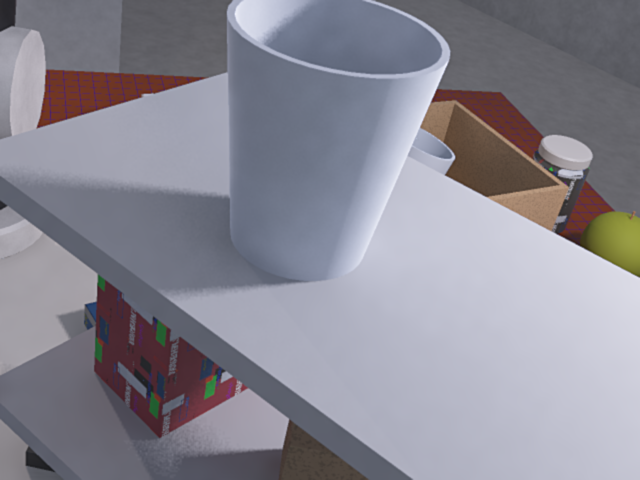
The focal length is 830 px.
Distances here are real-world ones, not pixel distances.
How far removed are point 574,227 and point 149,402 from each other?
2.417ft

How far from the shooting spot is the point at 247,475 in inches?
17.32

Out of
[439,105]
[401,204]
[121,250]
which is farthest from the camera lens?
[439,105]

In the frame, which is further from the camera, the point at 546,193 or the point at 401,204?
the point at 546,193

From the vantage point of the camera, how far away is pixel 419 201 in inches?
16.14

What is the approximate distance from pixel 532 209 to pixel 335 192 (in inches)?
23.20

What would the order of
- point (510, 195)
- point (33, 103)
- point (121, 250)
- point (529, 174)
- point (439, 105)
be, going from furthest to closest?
point (439, 105), point (529, 174), point (510, 195), point (33, 103), point (121, 250)

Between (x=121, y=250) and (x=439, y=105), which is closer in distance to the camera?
(x=121, y=250)

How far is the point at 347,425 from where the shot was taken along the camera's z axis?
279 millimetres

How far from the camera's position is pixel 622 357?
33.7 centimetres

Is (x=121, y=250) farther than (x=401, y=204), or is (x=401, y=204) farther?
(x=401, y=204)

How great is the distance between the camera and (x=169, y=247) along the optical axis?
13.49 inches

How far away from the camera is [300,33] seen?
34.7 cm

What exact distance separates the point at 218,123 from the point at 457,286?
0.528 ft

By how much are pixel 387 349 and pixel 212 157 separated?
14.7 cm

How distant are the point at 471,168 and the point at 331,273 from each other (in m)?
0.675

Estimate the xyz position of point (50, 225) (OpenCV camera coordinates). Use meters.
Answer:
(-0.114, -0.006, 0.351)

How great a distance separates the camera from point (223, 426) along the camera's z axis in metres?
0.465

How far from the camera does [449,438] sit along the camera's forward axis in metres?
0.283

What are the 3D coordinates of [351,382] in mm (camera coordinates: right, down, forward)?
(11, 51, 297)

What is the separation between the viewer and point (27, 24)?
2.210m

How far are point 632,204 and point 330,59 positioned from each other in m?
2.858

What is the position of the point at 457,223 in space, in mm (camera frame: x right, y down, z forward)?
(66, -8, 399)
